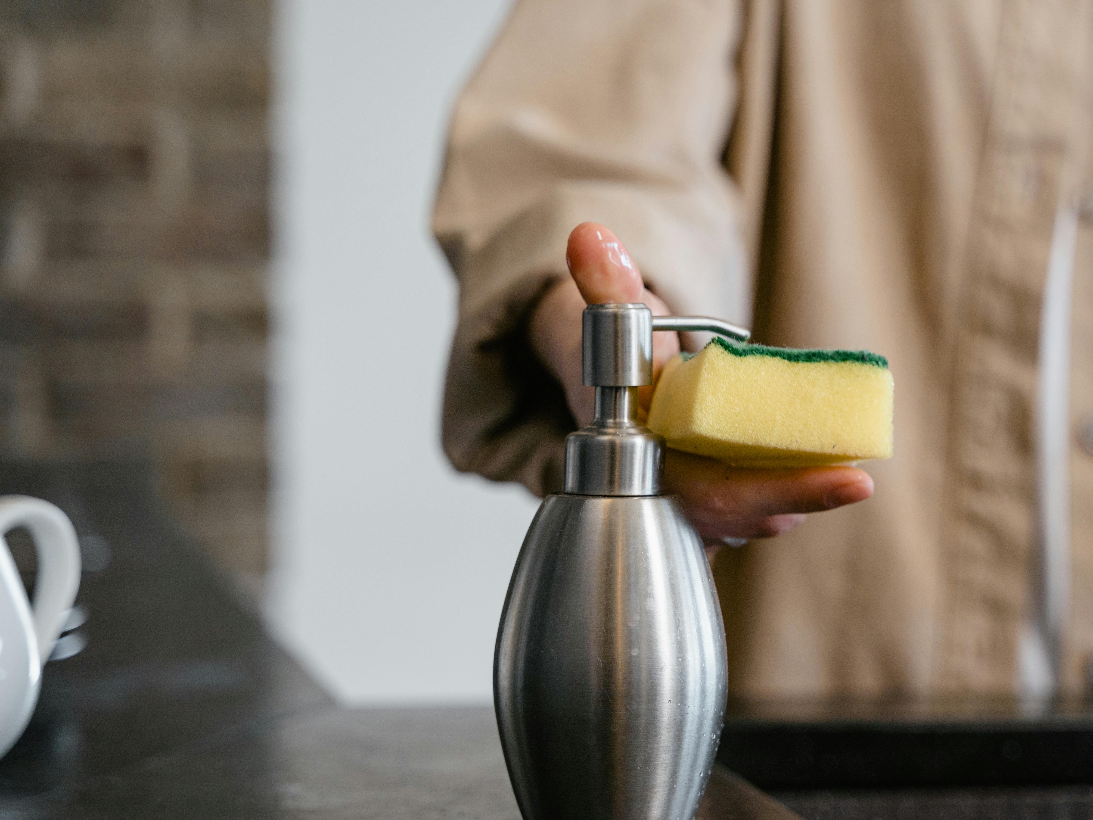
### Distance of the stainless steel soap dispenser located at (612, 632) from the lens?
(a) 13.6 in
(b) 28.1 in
(b) 28.1 in

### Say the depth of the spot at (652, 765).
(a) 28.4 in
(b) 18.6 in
(a) 28.4 in

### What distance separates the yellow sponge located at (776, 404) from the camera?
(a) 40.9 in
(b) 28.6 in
(b) 28.6 in

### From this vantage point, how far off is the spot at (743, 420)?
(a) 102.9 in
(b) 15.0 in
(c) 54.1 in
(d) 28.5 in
(d) 28.5 in

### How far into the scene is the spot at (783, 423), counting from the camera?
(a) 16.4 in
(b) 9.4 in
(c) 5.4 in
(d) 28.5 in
(d) 28.5 in

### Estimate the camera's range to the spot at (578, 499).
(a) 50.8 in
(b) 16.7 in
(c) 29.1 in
(c) 29.1 in

